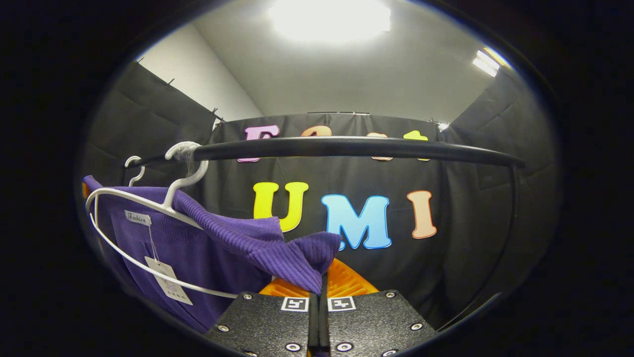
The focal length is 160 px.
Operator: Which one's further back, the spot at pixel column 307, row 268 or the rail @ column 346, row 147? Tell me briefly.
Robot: Farther: the rail @ column 346, row 147
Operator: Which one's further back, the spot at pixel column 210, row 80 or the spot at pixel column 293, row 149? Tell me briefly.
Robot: Farther: the spot at pixel column 210, row 80
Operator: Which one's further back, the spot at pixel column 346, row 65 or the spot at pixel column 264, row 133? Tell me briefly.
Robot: Farther: the spot at pixel column 346, row 65
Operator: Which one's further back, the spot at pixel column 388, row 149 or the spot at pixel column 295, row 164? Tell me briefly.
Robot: Farther: the spot at pixel column 295, row 164
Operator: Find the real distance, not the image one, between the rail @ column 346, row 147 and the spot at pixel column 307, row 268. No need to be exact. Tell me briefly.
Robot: I'd say 105mm.
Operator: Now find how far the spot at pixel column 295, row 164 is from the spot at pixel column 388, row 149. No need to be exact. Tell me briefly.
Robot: Just about 895mm.
